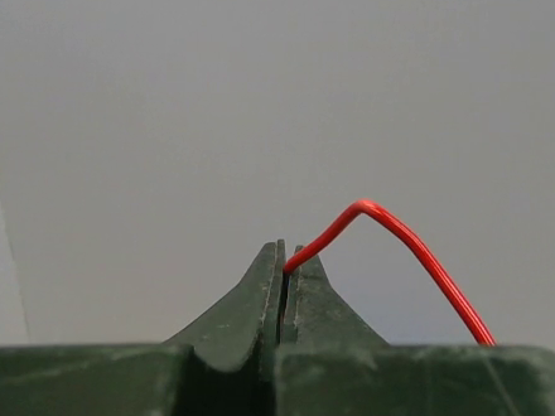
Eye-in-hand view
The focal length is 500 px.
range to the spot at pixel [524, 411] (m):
0.030
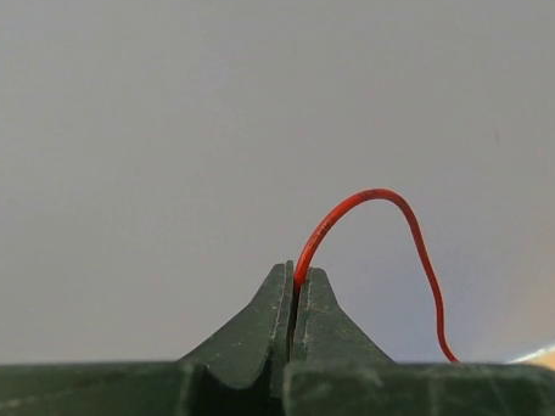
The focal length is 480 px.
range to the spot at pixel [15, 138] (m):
0.470
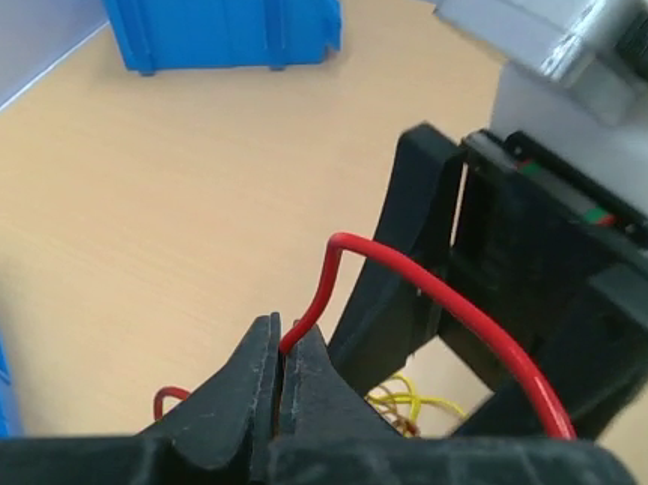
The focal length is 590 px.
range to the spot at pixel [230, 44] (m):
0.596
